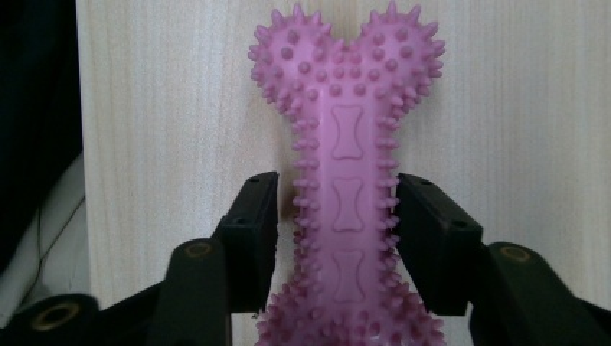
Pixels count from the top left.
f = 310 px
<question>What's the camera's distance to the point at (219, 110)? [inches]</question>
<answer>4.6</answer>
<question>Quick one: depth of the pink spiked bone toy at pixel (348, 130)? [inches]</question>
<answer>3.0</answer>
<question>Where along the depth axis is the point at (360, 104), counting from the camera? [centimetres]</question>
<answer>7.7</answer>
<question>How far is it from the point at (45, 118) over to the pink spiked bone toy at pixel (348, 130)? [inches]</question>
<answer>7.6</answer>
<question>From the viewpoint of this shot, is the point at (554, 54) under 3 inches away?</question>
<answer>Nope</answer>
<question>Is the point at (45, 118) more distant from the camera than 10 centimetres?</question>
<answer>Yep</answer>
